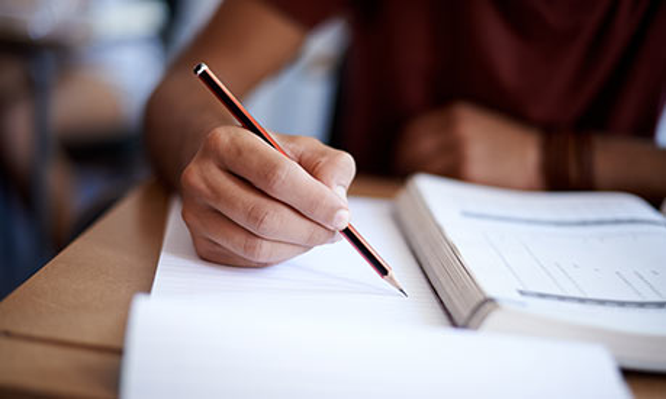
Give the true size of the pencil at (270, 141) along its longest axis. Answer: 6.5 inches, roughly.
